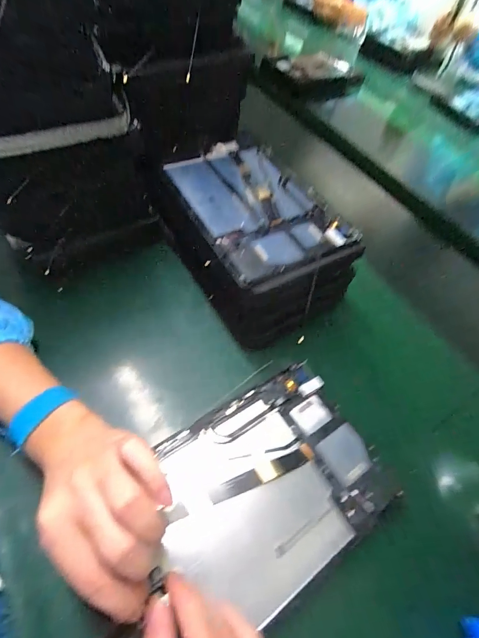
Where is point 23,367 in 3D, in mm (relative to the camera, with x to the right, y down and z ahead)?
(-182, 41, 280)

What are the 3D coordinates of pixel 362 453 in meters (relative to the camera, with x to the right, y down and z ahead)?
(0.113, 0.123, 0.305)

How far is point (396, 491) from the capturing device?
0.951 ft

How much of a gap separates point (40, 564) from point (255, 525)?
0.165 m

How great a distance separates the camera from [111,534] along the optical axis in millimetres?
172

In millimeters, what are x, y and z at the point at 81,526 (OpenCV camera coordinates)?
(-84, 111, 177)

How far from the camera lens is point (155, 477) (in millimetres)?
183

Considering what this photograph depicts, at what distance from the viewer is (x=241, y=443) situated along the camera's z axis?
29.2 centimetres

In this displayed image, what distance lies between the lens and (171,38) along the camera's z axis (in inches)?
12.86

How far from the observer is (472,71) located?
1155 mm

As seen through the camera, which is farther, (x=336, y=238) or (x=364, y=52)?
(x=364, y=52)

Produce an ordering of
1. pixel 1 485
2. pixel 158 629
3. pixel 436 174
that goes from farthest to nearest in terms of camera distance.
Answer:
pixel 436 174
pixel 1 485
pixel 158 629

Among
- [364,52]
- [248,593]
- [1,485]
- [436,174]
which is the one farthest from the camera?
[436,174]

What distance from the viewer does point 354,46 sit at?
1.100 meters

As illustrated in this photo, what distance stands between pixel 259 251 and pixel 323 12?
139.9 centimetres

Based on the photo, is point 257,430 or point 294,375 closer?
point 257,430

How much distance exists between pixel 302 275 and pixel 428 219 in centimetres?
45.0

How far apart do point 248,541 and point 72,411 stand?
0.168m

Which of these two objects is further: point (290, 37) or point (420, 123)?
point (290, 37)

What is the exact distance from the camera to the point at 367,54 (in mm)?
1060

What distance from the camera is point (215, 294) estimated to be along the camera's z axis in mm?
436

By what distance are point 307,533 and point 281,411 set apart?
0.098 meters

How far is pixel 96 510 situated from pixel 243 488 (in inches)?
5.13
